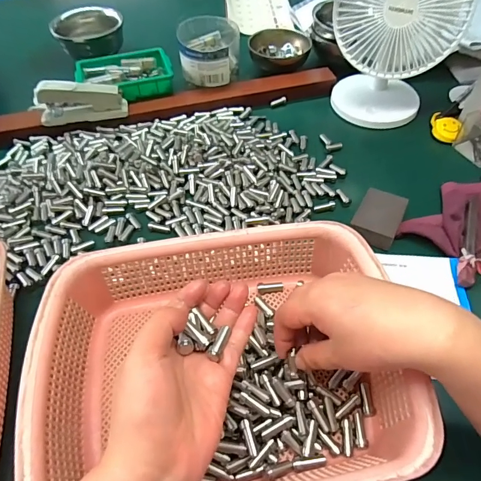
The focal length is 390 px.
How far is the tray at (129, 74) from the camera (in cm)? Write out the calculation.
Endpoints: (75, 80), (171, 64)
Real span ~ 16.0 cm
Apparent span = sqrt((171 - 75)**2 + (80 - 64)**2) = 97 px
Depth = focal length * real span / apparent span = 390 * 16.0 / 97 = 64.3 cm
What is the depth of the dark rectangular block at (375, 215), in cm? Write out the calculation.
Endpoints: (393, 194), (370, 245)
Real span ~ 6.8 cm
Apparent span = sqrt((393 - 370)**2 + (245 - 194)**2) = 56 px
Depth = focal length * real span / apparent span = 390 * 6.8 / 56 = 47.4 cm
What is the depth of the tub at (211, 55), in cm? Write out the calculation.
Endpoints: (207, 15), (207, 87)
Real span ~ 12.2 cm
Apparent span = 87 - 15 = 72 px
Depth = focal length * real span / apparent span = 390 * 12.2 / 72 = 66.1 cm
